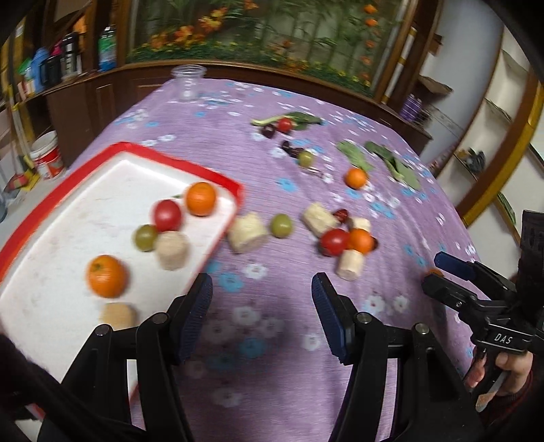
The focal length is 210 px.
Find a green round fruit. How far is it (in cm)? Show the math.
Location: (280, 224)
Edges: (281, 213), (281, 238)
Apparent size = 238 - 213 = 25 px
Real size ≈ 2.5 cm
Distance from the camera = focal length · real size / apparent size = 210 · 2.5 / 25 = 21.0 cm
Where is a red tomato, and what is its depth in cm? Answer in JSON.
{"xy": [167, 212], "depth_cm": 17.5}
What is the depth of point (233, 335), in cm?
15.0
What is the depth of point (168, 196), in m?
0.221
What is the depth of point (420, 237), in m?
0.268
